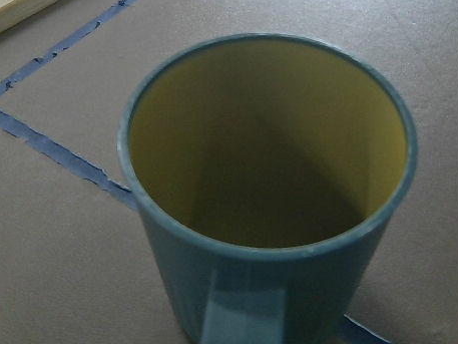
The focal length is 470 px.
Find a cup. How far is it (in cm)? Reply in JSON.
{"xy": [252, 196], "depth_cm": 19.9}
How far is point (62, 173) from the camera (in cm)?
23.4
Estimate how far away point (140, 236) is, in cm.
20.9
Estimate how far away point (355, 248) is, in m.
0.109
